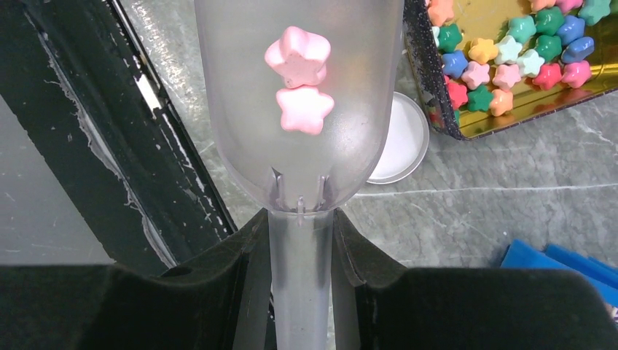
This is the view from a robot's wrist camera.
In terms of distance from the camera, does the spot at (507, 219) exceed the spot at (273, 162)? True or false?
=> true
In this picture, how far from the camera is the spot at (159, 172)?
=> 29.5 cm
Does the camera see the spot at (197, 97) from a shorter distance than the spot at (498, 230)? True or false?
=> true
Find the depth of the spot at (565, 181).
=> 32.1 cm
